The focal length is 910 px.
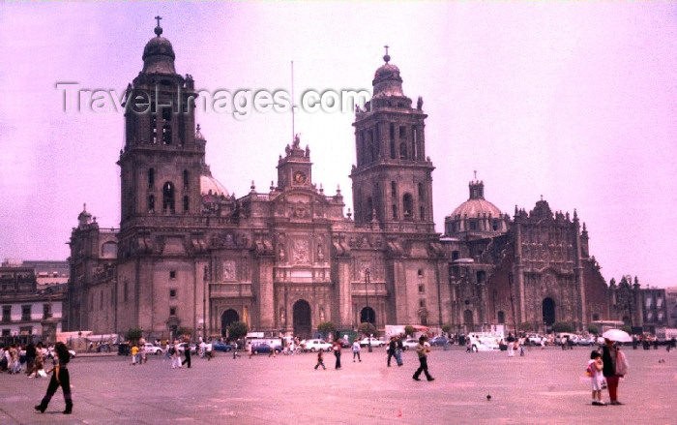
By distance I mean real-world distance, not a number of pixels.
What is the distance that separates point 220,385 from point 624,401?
39.7 feet

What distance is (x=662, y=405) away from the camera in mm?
19609

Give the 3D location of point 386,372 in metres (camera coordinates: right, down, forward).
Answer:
(1.82, 6.08, 34.84)

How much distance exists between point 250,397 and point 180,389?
4083mm

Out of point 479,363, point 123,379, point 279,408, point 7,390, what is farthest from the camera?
point 479,363

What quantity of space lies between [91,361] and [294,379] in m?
28.2

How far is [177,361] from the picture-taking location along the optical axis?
42.3m

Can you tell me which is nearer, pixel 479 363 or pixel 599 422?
pixel 599 422

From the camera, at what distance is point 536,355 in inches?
2061

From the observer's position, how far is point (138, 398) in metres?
22.8

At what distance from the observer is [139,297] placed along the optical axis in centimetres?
7906

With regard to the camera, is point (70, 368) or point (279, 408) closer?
point (279, 408)

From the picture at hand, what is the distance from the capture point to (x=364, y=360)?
159ft

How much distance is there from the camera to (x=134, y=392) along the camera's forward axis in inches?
987

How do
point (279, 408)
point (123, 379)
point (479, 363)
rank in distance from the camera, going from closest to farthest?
point (279, 408), point (123, 379), point (479, 363)

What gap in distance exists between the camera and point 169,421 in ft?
56.4

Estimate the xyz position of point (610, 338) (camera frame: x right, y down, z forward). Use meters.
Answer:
(6.15, 2.84, 20.66)

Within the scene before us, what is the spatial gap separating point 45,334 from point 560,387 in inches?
2450

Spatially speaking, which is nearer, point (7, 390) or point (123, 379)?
point (7, 390)

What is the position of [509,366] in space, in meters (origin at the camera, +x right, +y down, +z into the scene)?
(7.13, 6.42, 38.19)

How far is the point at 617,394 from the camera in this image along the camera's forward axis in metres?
22.1

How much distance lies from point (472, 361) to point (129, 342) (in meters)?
37.0

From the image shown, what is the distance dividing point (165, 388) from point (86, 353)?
50.5m
